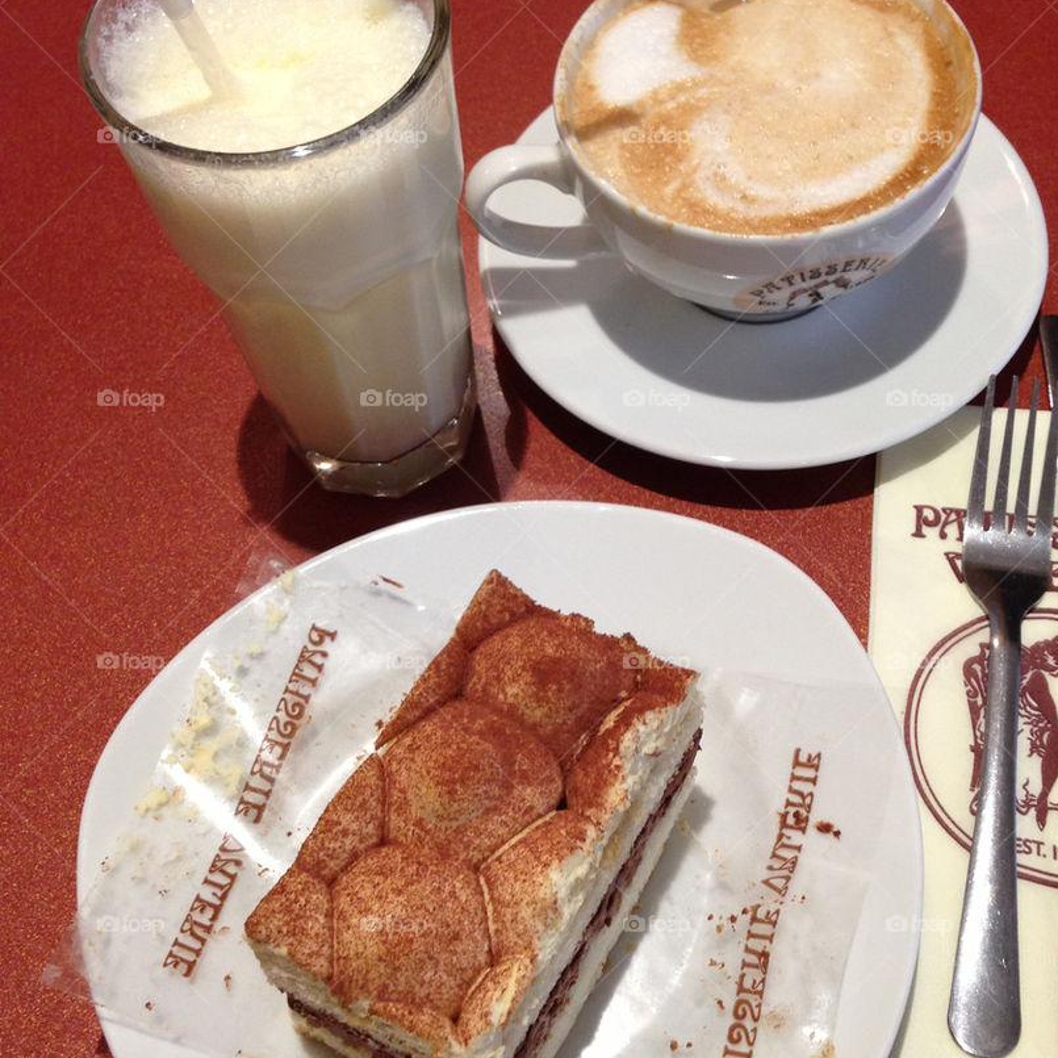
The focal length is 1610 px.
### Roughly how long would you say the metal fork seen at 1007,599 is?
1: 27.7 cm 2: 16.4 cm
2: 16.4 cm

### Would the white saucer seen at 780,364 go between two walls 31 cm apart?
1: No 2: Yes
2: Yes

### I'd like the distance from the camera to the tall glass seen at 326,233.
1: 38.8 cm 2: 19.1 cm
1: 38.8 cm

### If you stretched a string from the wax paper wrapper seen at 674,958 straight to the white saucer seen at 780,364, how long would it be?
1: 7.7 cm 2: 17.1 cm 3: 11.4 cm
2: 17.1 cm

